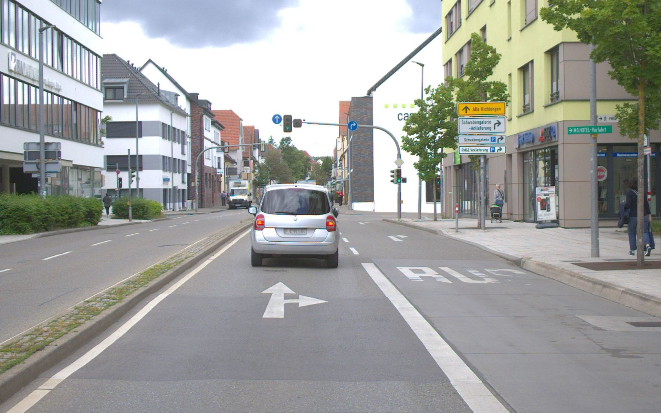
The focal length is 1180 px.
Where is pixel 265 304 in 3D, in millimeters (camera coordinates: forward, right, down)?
(15238, -807, 1310)

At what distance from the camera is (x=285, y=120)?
228 ft

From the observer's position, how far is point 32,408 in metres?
8.03

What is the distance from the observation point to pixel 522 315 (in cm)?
1417

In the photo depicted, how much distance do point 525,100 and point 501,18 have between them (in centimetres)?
772

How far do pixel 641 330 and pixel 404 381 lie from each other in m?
4.54

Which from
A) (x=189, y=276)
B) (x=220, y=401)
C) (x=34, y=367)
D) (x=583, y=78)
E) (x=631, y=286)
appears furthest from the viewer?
(x=583, y=78)

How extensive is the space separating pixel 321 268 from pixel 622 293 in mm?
7226

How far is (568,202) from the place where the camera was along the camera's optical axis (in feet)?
138

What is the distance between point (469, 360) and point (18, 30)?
159 feet

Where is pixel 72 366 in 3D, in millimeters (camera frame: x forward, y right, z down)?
(10013, -2173, 1387)

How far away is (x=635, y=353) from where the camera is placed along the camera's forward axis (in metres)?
11.0

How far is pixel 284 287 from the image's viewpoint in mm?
17789

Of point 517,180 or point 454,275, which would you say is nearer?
point 454,275

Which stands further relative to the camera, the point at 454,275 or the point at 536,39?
the point at 536,39

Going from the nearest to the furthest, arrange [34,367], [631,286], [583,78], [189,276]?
1. [34,367]
2. [631,286]
3. [189,276]
4. [583,78]

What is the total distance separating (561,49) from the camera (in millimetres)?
40610

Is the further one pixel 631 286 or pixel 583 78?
pixel 583 78

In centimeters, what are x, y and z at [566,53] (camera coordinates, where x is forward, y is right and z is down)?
(4059, 821, -510)

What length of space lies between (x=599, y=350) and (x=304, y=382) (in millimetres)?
3384

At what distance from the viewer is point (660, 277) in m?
17.9

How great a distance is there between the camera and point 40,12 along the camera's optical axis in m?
59.3

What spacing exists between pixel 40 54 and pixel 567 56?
28591mm
